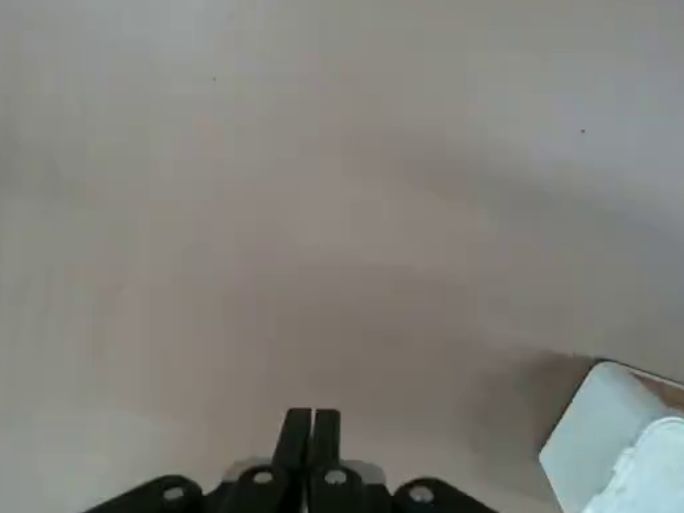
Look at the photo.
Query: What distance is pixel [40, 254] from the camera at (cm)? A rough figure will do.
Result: 44 cm.
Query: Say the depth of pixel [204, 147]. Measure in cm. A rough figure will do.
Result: I'd estimate 42 cm.
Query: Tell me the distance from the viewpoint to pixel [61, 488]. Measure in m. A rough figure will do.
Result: Around 0.53 m.
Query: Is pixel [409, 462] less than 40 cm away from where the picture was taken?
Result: no
